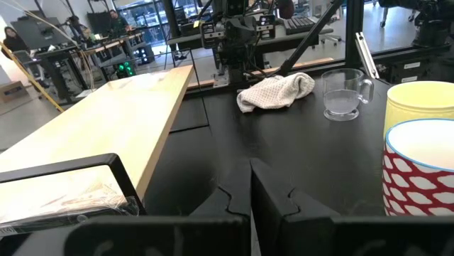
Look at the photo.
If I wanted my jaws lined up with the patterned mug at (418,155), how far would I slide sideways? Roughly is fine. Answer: right 0.15 m
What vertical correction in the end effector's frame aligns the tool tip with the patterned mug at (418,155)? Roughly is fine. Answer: down 0.03 m
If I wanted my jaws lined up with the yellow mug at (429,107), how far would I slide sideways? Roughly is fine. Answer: right 0.23 m
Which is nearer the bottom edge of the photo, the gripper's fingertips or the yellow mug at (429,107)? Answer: the gripper's fingertips
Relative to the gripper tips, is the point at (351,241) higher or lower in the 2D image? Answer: lower
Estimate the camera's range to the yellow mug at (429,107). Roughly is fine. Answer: 0.28 m
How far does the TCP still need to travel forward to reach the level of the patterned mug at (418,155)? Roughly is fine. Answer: 0.08 m
